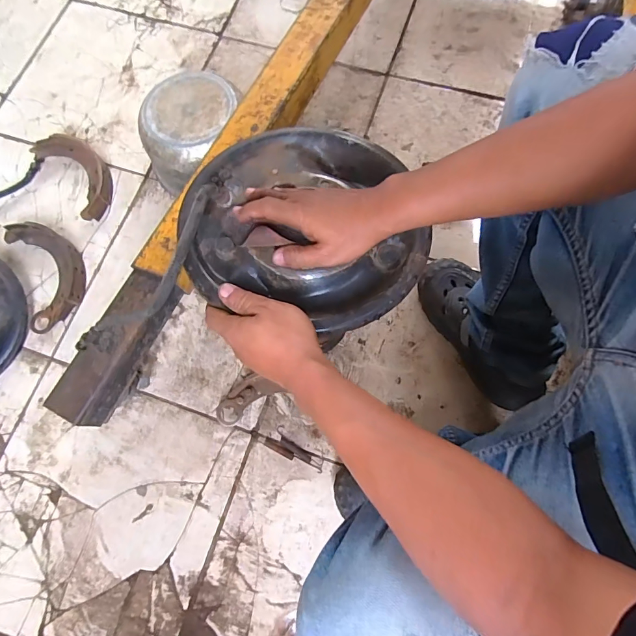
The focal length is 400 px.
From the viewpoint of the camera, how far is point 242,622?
60.0cm

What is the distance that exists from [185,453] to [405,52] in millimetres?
952

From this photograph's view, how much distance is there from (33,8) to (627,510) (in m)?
1.375

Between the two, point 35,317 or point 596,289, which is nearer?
point 596,289

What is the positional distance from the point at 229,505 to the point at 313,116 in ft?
2.514

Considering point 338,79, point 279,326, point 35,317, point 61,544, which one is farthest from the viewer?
point 338,79

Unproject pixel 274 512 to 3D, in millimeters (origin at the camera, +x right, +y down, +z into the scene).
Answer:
(-70, 313, 640)

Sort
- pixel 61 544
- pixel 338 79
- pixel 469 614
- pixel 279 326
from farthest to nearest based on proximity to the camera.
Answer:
pixel 338 79 > pixel 61 544 > pixel 279 326 > pixel 469 614

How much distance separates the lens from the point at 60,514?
2.127ft

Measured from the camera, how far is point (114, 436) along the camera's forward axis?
26.75 inches

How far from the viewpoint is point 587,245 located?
372 millimetres

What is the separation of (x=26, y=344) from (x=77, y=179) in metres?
0.353

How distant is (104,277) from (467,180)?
686mm

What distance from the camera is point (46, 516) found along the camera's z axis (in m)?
0.647

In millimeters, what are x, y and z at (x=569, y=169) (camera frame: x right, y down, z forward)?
(189, -112, 299)

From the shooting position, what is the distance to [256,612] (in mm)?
604

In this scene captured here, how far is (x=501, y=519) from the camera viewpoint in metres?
0.226

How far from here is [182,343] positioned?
2.368ft

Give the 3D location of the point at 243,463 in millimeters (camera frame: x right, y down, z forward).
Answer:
(-124, 243, 663)

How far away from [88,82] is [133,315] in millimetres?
656

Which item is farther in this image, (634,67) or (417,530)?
(634,67)

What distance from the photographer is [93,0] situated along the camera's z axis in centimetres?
94.0

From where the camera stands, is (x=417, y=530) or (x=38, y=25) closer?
(x=417, y=530)
